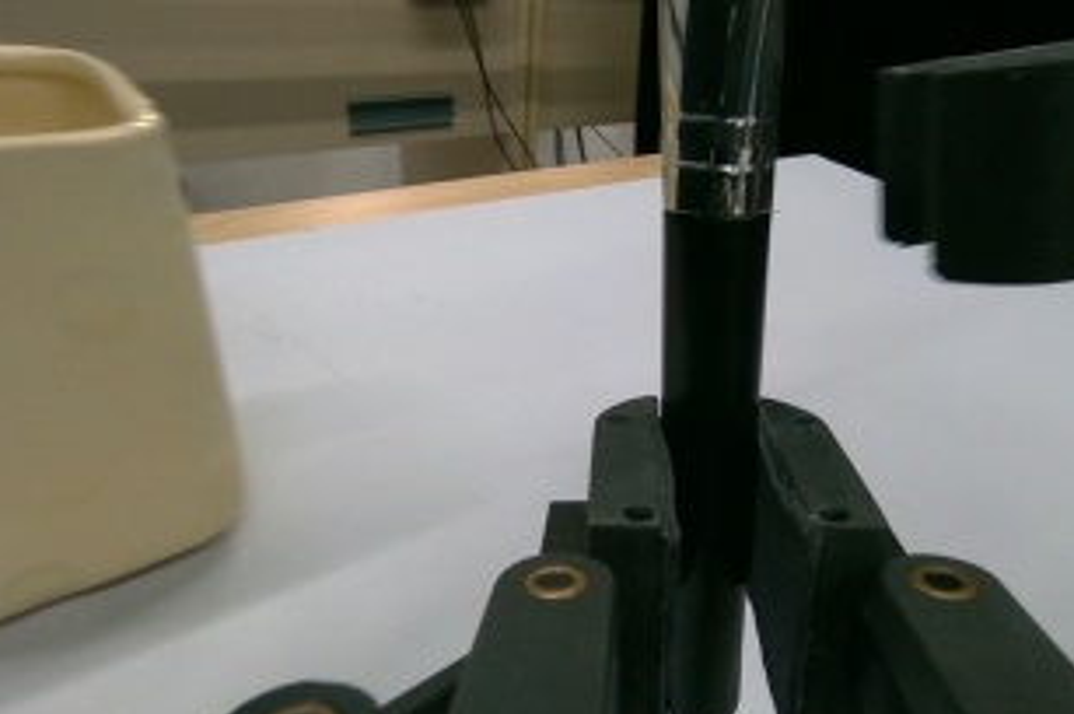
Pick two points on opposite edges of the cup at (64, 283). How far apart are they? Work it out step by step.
True size ≈ 13.1 cm
Opposite edges: (64, 50), (64, 596)
Size in pixels = 596 − 50 = 546 px
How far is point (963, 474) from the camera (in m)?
0.268
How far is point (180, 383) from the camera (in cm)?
17.0
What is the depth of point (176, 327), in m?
0.164
